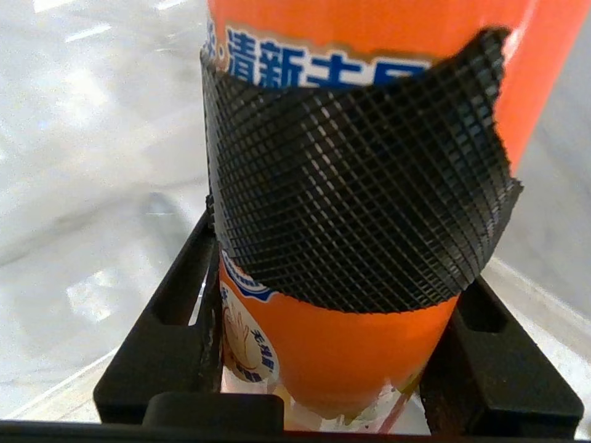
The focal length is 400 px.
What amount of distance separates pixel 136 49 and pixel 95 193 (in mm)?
152

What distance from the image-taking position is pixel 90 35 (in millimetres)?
367

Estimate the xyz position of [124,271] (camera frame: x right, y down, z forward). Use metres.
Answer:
(-0.199, 0.058, 0.457)

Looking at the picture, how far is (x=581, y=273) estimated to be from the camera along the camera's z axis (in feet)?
1.650

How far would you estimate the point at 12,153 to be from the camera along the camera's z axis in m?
0.362

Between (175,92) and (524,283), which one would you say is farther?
(524,283)

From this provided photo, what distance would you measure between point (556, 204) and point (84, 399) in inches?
25.24

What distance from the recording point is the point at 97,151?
0.401 meters

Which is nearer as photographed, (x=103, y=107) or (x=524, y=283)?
(x=103, y=107)

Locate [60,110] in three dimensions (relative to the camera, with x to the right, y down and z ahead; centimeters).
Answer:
(-22.5, -10.7, 37.4)

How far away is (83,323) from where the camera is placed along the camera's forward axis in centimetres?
45.7

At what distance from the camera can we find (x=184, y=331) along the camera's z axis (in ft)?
0.279

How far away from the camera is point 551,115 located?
1.435 feet

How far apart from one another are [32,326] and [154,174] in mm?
214

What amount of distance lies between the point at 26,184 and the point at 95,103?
0.340ft

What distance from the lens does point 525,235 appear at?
544 mm
